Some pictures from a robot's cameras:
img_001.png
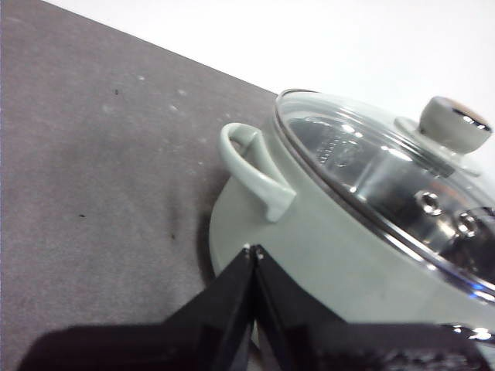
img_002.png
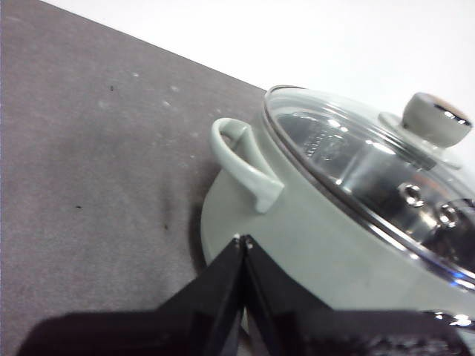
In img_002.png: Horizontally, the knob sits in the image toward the right.
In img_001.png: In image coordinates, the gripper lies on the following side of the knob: left.
